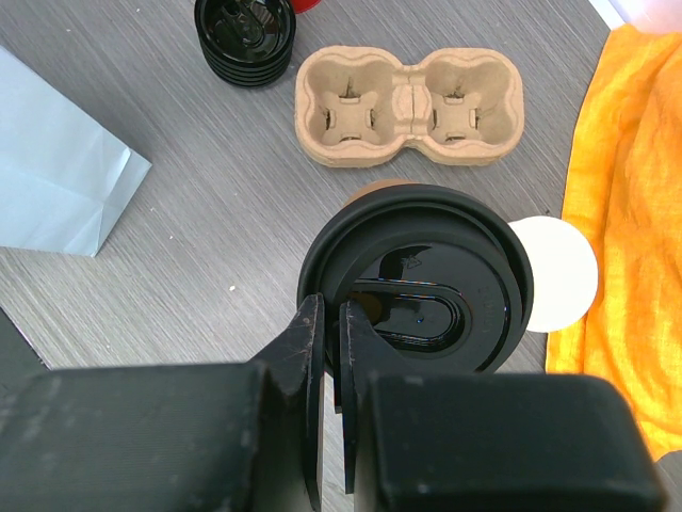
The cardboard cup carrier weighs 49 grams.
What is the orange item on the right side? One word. Cloth
what is the distance from camera to pixel [591, 100] minus the distance to the point located at [426, 283]
Answer in mm. Number only. 312
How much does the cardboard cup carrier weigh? The cardboard cup carrier weighs 49 grams.
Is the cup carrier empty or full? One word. Empty
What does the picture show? A gripper holds or hovers at a black lid above a grey wood-grain surface, with a cardboard cup carrier, a stack of black lids, a pale blue paper item and an orange cloth around it.
